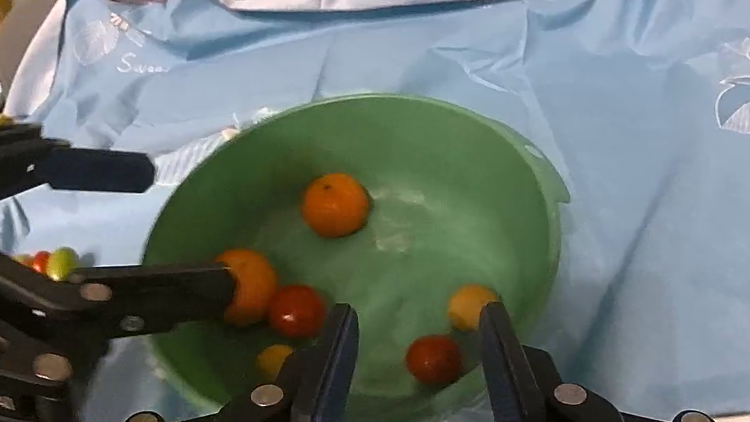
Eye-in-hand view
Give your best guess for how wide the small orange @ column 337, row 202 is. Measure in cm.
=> Approx. 4.4 cm
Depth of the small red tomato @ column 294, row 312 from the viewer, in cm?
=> Approx. 21.9 cm
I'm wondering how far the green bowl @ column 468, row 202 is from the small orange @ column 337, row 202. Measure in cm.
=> Approx. 8.1 cm
